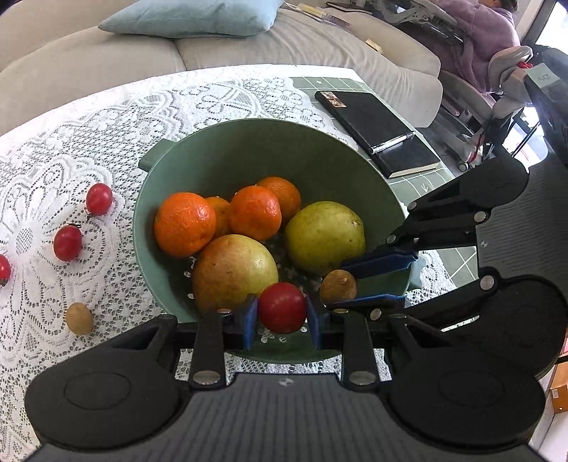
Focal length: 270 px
The depth offset of the green bowl near (248, 141) relative to the red tomato near (282, 307) is 8.2 cm.
The biggest near (185, 223) and the black notebook near (376, 128) differ in depth, and the closer of them is the biggest.
The depth of the spot at (114, 73) is 36.9 cm.
From the lens, the spot at (373, 281) is about 18.7 cm away.
